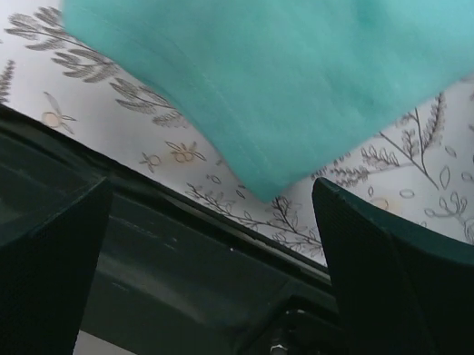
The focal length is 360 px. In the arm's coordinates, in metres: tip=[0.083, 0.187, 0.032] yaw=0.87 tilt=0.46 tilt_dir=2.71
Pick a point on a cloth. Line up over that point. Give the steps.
Cloth: at (291, 34)
Where the gripper would land: (217, 163)
Offset right in the picture ≈ 0.029 m
Offset up in the picture ≈ 0.060 m
Picture right, in the arm's axes = (cos(yaw), sin(yaw)) = (cos(0.87), sin(0.87)) = (0.645, 0.764)
Picture up, in the arm's axes = (-sin(yaw), cos(yaw)) = (-0.764, 0.645)
Move = offset right · picture right + offset up · picture up = 0.029 · (0.645, 0.764) + 0.060 · (-0.764, 0.645) = (-0.027, 0.061) m
Target = tip + move = (0.083, 0.187) + (-0.027, 0.061) = (0.056, 0.248) m
Distance to move = √((-0.027)² + 0.061²) = 0.067 m
Lined up before the move (within 0.02 m)? 0.067 ≥ 0.02, so no
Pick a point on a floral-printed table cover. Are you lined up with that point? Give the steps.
Floral-printed table cover: at (433, 168)
Where the gripper would land: (217, 163)
Offset right in the picture ≈ 0.096 m
Offset up in the picture ≈ 0.004 m
Picture right, in the arm's axes = (cos(yaw), sin(yaw)) = (cos(0.87), sin(0.87)) = (0.645, 0.764)
Picture up, in the arm's axes = (-sin(yaw), cos(yaw)) = (-0.764, 0.645)
Move = offset right · picture right + offset up · picture up = 0.096 · (0.645, 0.764) + 0.004 · (-0.764, 0.645) = (0.059, 0.076) m
Target = tip + move = (0.083, 0.187) + (0.059, 0.076) = (0.142, 0.263) m
Distance to move = √(0.059² + 0.076²) = 0.096 m
Lined up (within 0.02 m)? 0.096 ≥ 0.02, so no
